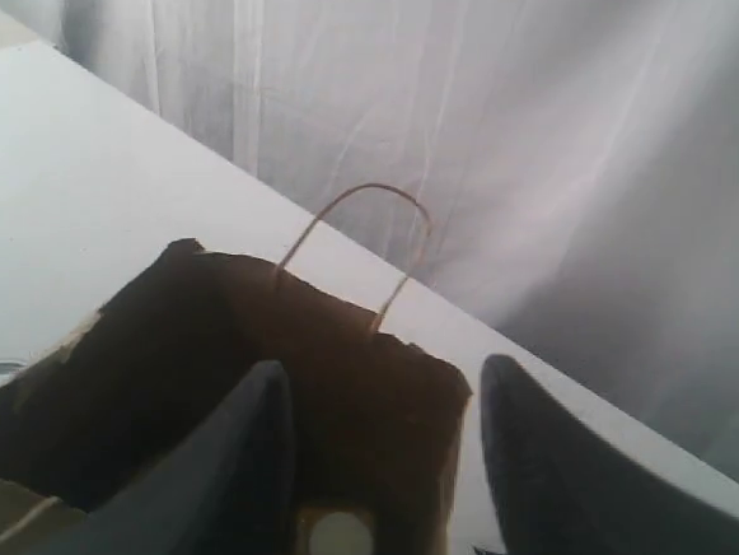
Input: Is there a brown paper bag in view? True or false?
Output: True
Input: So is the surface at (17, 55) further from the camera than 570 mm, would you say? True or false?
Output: True
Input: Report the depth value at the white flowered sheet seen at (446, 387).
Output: The camera can't see the white flowered sheet from here.
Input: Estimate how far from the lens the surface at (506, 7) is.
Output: 631 mm
